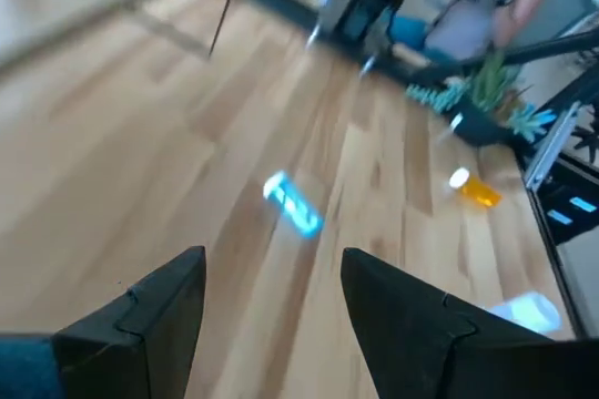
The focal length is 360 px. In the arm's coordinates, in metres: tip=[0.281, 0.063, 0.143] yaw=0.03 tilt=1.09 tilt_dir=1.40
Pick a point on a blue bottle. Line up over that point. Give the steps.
Blue bottle: pixel (281, 192)
Spot straight below the gripper: (174, 388)
Gap right in the picture ~ 0.074 m
Gap up in the picture ~ 0.171 m
Picture right, in the arm's axes = (cos(yaw), sin(yaw)) = (cos(0.03), sin(0.03)) = (1.000, 0.030)
Picture up, in the arm's axes = (-sin(yaw), cos(yaw)) = (-0.030, 1.000)
Move = gap right * picture right + gap up * picture up = 0.074 * (1.000, 0.030) + 0.171 * (-0.030, 1.000) = (0.069, 0.173) m
Target = tip + move = (0.281, 0.063) + (0.069, 0.173) = (0.350, 0.236) m
Length of the move = sqrt(0.069**2 + 0.173**2) = 0.186 m
Lined up to begin with (within 0.02 m)? 0.186 >= 0.02, so no
